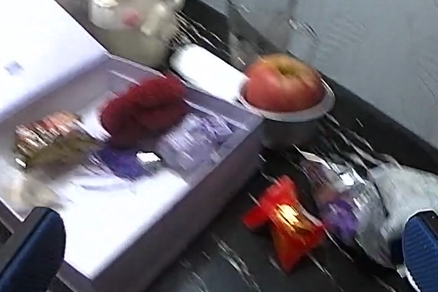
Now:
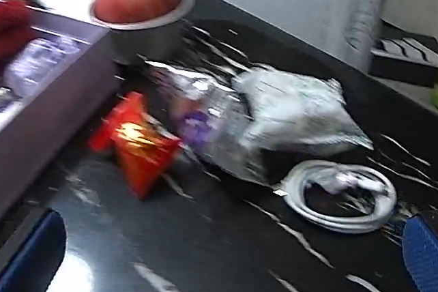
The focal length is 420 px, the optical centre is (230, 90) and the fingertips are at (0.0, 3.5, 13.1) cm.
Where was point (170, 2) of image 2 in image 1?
[316, 97]
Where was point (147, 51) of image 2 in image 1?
[290, 137]
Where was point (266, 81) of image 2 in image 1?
[399, 179]
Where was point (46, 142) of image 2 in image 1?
[202, 214]
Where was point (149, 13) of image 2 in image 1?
[297, 105]
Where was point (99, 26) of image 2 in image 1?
[253, 113]
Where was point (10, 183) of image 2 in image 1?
[168, 247]
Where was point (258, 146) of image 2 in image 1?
[393, 236]
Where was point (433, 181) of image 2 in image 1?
out of view
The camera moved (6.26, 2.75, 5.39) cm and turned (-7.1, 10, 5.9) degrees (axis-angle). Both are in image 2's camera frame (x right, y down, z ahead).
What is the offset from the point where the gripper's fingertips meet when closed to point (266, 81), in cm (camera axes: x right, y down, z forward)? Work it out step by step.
Match in image 1: (399, 179)
Lens distortion: too large to triangulate
Depth by eye ≈ 30.9 cm
Right of the camera = (x - centre x) * depth / focal length = (266 - 230) * 30.9 / 420 = 2.6 cm
Down from the camera = (y - centre y) * depth / focal length = (81 - 90) * 30.9 / 420 = -0.7 cm
Offset = (right, down, depth) - fingertips = (2.6, -0.7, 30.9) - (0.0, 3.5, 13.1) = (2.6, -4.2, 17.8) cm
Between the fingers? no
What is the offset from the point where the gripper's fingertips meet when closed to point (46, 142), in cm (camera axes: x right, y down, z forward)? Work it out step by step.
Match in image 1: (202, 214)
Lens distortion: too large to triangulate
Depth by eye ≈ 29.4 cm
Right of the camera ≈ -13.9 cm
Down from the camera ≈ 3.9 cm
Offset = (right, down, depth) - fingertips = (-13.9, 3.9, 29.4) - (0.0, 3.5, 13.1) = (-13.9, 0.4, 16.3) cm
Between the fingers? no
